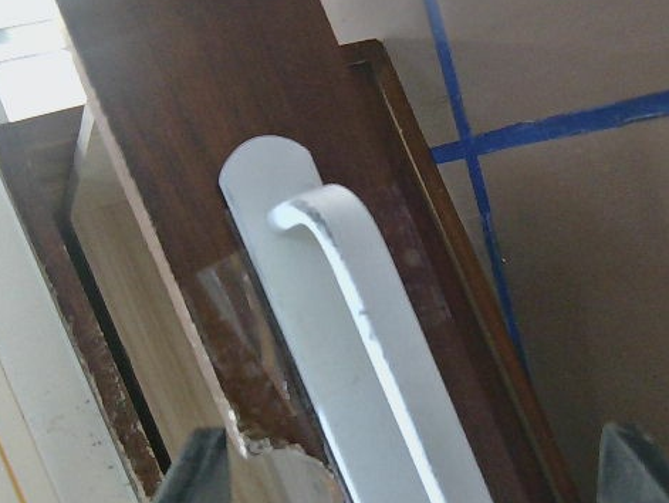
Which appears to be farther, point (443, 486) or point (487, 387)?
point (487, 387)

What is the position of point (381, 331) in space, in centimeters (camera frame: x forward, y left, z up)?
(14.1, -1.0, -1.7)

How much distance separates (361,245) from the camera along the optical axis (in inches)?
5.55

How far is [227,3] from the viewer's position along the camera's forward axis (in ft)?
0.577

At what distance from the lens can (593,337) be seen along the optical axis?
1.019 ft

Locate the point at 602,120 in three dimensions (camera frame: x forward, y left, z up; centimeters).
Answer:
(26.4, -10.8, 5.3)

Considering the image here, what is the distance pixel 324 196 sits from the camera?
5.70 inches

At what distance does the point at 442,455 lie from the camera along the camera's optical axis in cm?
14.7

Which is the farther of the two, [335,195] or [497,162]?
[497,162]

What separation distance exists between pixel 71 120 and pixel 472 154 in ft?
0.623

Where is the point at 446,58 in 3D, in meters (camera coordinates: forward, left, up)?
(0.331, -0.056, 0.095)

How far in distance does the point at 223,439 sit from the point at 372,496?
0.043m

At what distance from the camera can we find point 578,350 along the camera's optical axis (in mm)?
322

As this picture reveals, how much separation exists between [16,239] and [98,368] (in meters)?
0.066

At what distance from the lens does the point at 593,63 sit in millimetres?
259

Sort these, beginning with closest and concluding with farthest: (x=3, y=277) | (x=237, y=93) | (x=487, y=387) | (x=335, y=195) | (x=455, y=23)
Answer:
(x=335, y=195)
(x=237, y=93)
(x=3, y=277)
(x=455, y=23)
(x=487, y=387)

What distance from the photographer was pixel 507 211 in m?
0.330

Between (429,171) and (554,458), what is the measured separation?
0.561ft

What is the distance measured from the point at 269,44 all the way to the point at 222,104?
0.022 m

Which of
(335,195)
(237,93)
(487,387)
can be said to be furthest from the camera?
(487,387)

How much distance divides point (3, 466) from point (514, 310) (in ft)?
0.818

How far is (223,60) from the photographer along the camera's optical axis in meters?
0.173
